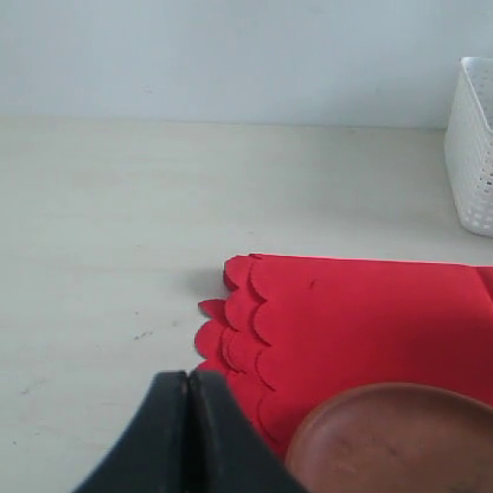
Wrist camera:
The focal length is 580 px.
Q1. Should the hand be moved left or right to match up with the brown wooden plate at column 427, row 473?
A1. right

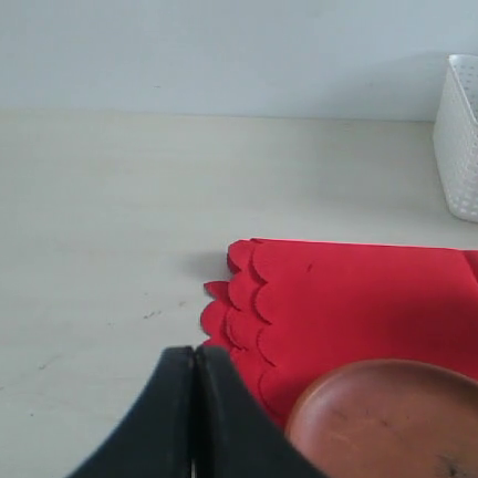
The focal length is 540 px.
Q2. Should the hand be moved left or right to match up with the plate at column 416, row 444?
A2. right

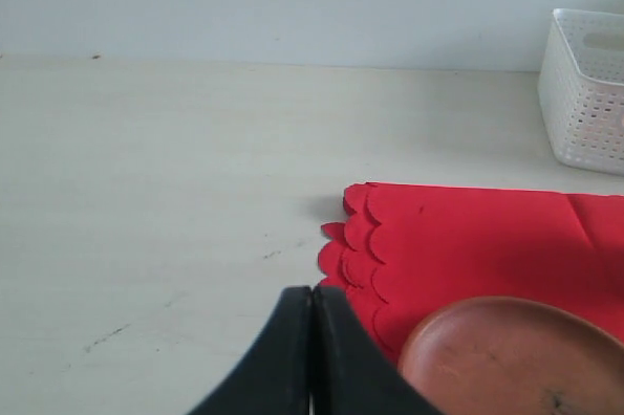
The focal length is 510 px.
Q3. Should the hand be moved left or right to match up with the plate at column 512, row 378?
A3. right

